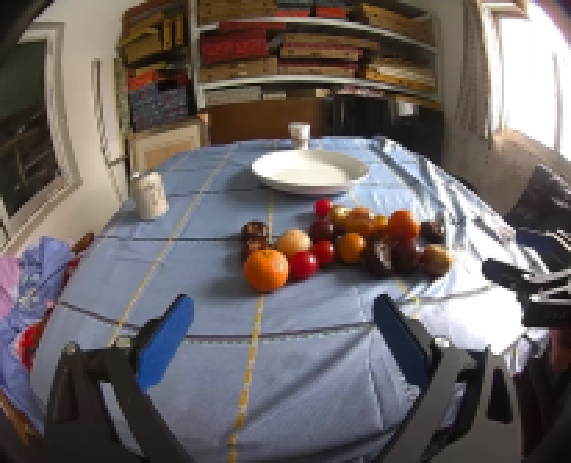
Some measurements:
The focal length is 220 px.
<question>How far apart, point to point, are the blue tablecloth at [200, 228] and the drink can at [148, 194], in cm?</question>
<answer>approximately 12.7 cm</answer>
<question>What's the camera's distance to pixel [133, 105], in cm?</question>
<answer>approximately 121.8 cm</answer>
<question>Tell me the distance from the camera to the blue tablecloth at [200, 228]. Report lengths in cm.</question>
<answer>approximately 34.3 cm</answer>
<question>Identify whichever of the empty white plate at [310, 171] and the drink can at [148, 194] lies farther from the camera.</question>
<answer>the empty white plate</answer>
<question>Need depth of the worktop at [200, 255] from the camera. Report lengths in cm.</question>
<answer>approximately 28.6 cm</answer>
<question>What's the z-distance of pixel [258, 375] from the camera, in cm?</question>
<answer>approximately 14.4 cm</answer>
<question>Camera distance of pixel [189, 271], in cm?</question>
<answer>approximately 26.1 cm</answer>
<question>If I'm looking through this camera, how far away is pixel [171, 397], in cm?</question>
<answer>approximately 12.2 cm</answer>
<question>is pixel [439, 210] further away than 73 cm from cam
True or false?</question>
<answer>false</answer>
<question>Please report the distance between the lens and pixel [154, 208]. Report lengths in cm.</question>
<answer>approximately 36.1 cm</answer>
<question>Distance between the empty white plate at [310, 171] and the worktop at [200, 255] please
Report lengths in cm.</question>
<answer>approximately 34.6 cm</answer>
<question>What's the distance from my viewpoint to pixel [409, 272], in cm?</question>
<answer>approximately 23.7 cm</answer>
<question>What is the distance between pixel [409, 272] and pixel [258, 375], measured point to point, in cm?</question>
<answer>approximately 20.9 cm</answer>
